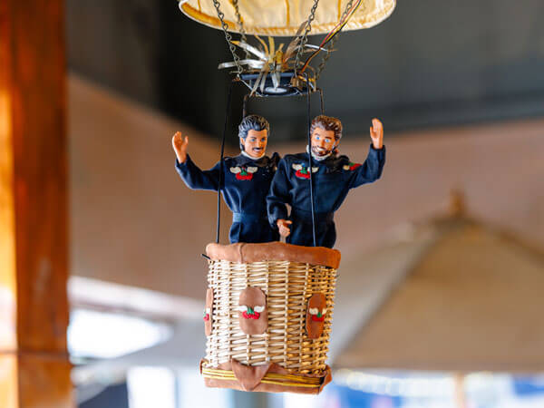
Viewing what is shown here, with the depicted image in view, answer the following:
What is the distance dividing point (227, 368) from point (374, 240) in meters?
3.87

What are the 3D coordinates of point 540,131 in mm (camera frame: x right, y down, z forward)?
(1602, -430, 4473)

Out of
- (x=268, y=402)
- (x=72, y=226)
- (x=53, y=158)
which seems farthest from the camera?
(x=268, y=402)

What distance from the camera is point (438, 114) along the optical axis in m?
4.66

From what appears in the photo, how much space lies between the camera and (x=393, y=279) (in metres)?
2.43

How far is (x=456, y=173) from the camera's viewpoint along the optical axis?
4629mm

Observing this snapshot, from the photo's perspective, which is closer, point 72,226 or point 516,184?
point 72,226

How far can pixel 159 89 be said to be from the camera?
446 cm

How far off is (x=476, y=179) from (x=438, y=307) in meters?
2.42

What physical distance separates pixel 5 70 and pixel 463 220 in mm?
1656

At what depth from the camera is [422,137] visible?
469 centimetres

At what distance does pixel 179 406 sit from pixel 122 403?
0.55 meters

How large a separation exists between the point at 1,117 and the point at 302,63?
69.2 inches

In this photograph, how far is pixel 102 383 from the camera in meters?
4.16

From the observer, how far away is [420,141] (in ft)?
15.4

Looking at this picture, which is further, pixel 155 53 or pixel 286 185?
pixel 155 53

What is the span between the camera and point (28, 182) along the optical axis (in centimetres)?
244

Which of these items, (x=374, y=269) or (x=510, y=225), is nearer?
(x=374, y=269)

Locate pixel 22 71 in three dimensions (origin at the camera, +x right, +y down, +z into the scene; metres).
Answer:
(-0.82, -0.44, 2.47)

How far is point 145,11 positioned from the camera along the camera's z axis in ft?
14.3

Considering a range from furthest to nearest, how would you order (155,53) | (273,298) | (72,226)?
1. (155,53)
2. (72,226)
3. (273,298)

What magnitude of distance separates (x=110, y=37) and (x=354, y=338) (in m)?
2.37

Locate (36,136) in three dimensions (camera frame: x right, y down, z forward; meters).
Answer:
(-0.78, -0.22, 2.50)
